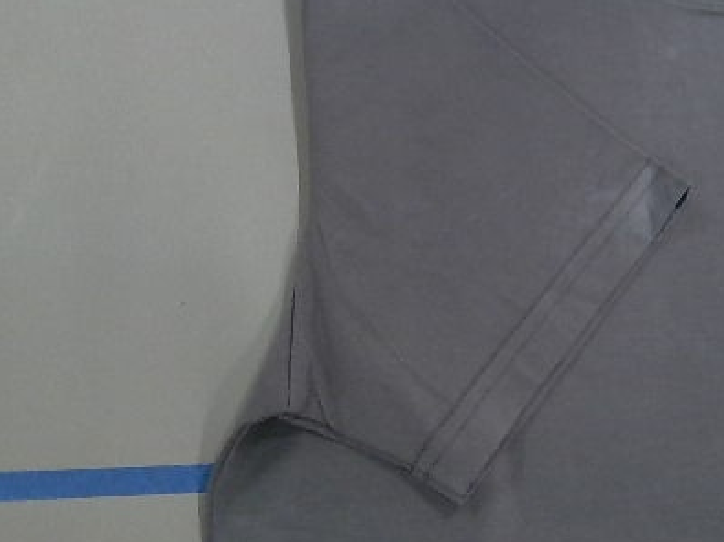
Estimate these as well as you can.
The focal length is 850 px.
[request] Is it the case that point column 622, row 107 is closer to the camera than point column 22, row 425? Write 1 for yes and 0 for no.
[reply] 0
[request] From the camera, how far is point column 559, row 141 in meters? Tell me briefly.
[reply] Around 0.365 metres.
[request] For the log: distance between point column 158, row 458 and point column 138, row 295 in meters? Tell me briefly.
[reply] My estimate is 0.062 metres.
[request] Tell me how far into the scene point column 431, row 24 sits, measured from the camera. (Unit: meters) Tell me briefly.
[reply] Estimated at 0.379 metres.
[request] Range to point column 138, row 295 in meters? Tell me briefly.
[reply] Depth: 0.336 metres.
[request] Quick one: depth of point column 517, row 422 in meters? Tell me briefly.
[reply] The camera is 0.328 metres from point column 517, row 422.
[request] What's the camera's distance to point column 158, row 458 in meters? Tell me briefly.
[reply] 0.319 metres, roughly.
